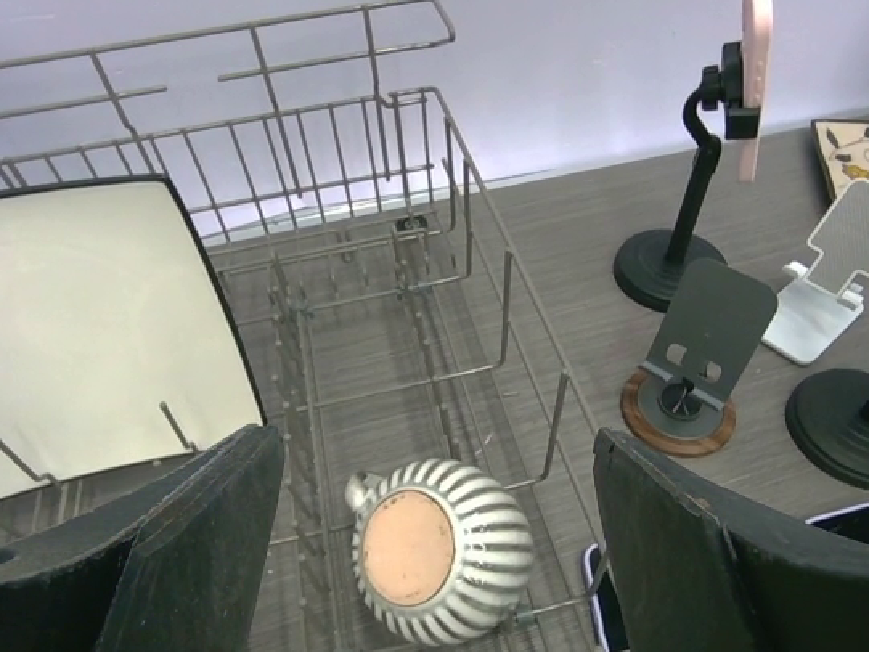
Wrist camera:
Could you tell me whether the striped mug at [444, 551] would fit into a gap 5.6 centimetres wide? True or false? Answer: false
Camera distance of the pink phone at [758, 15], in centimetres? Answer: Close to 39.5 centimetres.
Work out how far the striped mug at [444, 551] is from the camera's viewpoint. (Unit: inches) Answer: Maybe 12.6 inches.
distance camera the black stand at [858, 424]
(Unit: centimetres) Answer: Maybe 49.3 centimetres.
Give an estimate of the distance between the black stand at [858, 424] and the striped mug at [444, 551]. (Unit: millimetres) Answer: About 372 millimetres apart.
